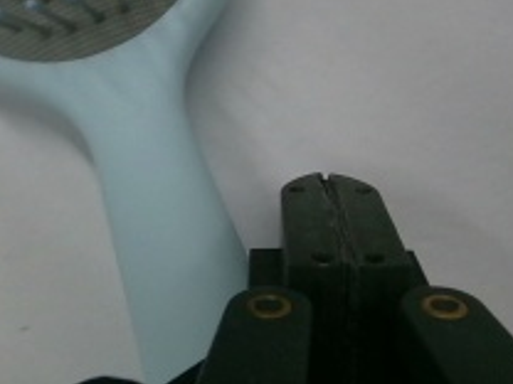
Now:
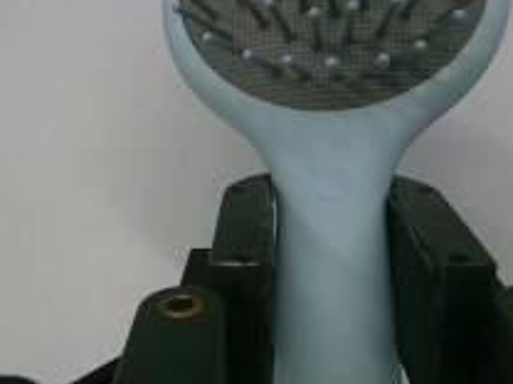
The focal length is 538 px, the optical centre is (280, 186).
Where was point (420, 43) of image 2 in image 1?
moved
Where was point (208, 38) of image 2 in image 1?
moved
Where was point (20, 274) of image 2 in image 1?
out of view
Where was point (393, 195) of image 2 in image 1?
on the gripper
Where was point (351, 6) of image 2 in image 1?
moved
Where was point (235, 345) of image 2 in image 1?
on the gripper
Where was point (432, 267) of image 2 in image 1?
on the gripper
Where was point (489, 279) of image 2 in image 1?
on the gripper
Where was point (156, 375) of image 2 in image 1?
on the gripper
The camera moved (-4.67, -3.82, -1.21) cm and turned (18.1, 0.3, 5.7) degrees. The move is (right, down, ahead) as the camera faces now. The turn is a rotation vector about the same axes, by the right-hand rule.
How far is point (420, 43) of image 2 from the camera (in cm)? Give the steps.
In image 1: it moved, so can't triangulate
Depth ~ 9.2 cm
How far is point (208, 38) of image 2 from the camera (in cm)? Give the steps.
In image 1: it moved, so can't triangulate
Depth ~ 9.6 cm
